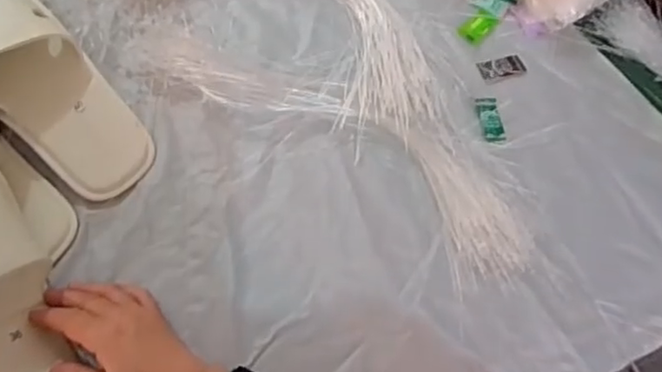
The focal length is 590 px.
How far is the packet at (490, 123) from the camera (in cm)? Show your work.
Endpoints: (483, 98), (496, 142)
True size ≈ 4.6 cm
Size in pixels = sqrt((496 - 483)^2 + (142 - 98)^2) = 46 px
Depth = focal length * true size / size in pixels = 590 * 4.6 / 46 = 59.0 cm
